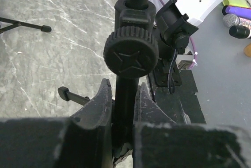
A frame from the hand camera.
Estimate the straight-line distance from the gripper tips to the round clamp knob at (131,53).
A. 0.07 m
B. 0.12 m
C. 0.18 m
A. 0.07 m

